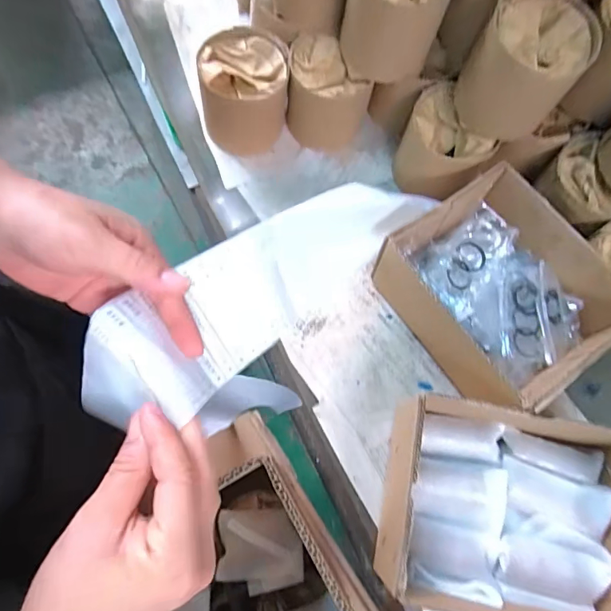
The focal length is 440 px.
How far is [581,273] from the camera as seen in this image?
0.420m

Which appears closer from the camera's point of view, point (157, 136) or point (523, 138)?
point (523, 138)

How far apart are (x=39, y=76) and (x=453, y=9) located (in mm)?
1563

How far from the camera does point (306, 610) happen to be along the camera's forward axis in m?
0.467

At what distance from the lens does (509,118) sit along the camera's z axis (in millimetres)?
429

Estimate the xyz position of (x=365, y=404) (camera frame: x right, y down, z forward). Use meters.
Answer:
(0.059, 0.097, 0.431)

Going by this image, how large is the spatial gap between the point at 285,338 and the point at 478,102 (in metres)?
0.293

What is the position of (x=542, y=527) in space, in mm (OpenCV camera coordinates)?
(207, 194, 383)

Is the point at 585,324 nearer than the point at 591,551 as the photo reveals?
No

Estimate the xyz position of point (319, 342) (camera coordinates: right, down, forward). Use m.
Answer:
(0.014, 0.039, 0.454)

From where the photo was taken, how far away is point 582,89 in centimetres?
43.7

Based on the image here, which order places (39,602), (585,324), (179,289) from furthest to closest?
(585,324), (179,289), (39,602)

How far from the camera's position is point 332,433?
0.421 metres

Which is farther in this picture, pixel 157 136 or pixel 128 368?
pixel 157 136

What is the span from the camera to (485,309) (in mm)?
418

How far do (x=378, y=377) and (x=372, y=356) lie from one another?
0.073 feet

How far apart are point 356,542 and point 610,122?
0.698m

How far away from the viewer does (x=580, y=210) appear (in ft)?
1.435

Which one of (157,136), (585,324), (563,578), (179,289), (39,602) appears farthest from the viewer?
(157,136)

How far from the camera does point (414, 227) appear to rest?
39.8cm

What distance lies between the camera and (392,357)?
1.481ft

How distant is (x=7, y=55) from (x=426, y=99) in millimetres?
1668

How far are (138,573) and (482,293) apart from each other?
14.15 inches
